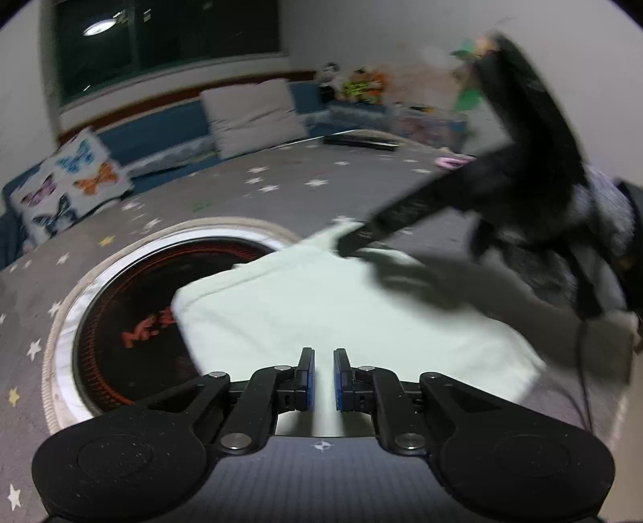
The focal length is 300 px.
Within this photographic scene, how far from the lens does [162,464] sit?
47mm

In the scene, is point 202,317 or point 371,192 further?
point 371,192

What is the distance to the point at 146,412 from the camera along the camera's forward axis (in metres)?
0.06

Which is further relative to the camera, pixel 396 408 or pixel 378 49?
pixel 378 49

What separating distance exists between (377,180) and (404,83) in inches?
64.49

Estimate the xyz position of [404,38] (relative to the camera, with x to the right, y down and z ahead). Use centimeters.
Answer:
(48.7, -151.9, 134.6)

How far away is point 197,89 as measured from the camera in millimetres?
1638

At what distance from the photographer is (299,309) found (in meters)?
0.20

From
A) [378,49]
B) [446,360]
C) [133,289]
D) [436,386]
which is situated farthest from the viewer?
[378,49]

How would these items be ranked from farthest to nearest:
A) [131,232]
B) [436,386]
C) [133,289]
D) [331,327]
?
[131,232]
[133,289]
[331,327]
[436,386]

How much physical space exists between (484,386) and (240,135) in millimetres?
1778

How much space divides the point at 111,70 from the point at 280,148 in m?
2.26

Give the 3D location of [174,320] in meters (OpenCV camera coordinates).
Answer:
(-0.131, 0.032, 0.235)

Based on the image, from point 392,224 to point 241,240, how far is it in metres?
0.20

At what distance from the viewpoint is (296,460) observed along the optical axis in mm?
54

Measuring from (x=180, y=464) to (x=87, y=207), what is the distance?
1.51 meters

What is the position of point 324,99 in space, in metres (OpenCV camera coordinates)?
(-0.008, -1.333, 1.886)

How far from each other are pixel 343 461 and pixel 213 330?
152 mm

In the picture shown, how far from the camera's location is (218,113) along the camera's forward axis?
1459 mm

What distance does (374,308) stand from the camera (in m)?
0.19

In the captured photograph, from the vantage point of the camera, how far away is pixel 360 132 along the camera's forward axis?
26.00 inches

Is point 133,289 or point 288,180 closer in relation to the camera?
point 133,289

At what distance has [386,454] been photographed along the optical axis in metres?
0.06
